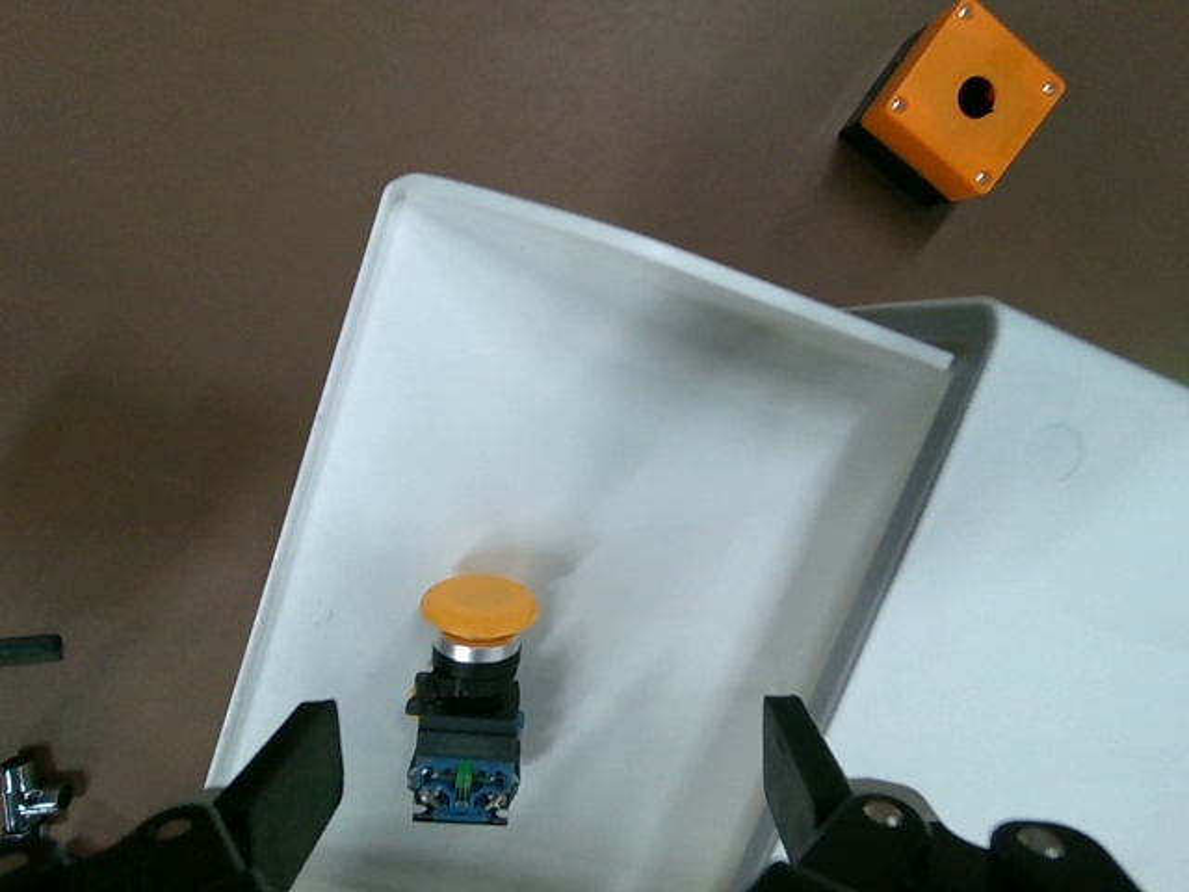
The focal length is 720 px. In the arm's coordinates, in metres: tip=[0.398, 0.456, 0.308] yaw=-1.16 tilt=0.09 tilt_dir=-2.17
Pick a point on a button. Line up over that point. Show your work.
Button: at (465, 697)
Spot straight below the gripper: (552, 569)
Gap right in the image ≈ -0.029 m
Gap up in the image ≈ -0.031 m
Image right, in the arm's axes = (cos(yaw), sin(yaw)) = (cos(-1.16), sin(-1.16)) = (0.399, -0.917)
Image up, in the arm's axes = (-sin(yaw), cos(yaw)) = (0.917, 0.399)
Move = gap right · image right + gap up · image up = -0.029 · (0.399, -0.917) + (-0.031) · (0.917, 0.399) = (-0.040, 0.014) m
Target = tip + move = (0.398, 0.456) + (-0.040, 0.014) = (0.358, 0.470) m
Distance to move = √((-0.040)² + 0.014²) = 0.042 m
Lined up to begin with (within 0.02 m)? 0.042 ≥ 0.02, so no
